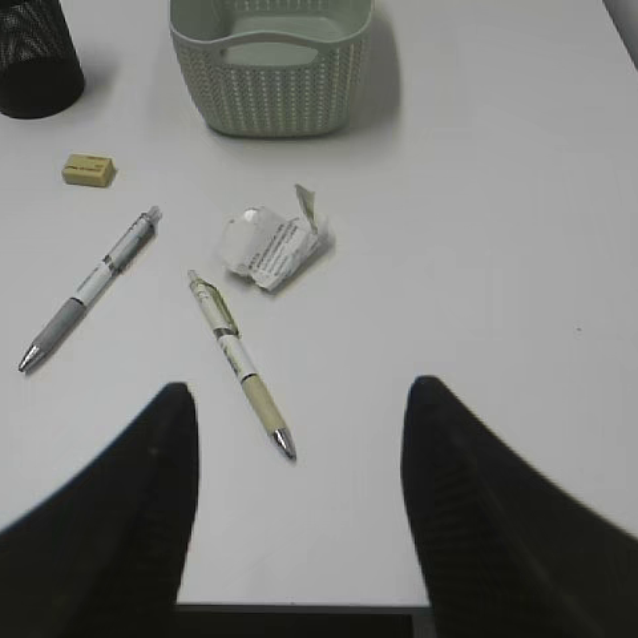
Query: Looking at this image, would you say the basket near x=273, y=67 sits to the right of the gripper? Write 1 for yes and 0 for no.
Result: 0
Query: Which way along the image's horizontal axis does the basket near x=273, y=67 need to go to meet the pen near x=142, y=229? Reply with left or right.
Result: left
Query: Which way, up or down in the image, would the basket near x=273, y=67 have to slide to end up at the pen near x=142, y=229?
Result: down
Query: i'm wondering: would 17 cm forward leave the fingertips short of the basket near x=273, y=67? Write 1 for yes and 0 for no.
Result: 1
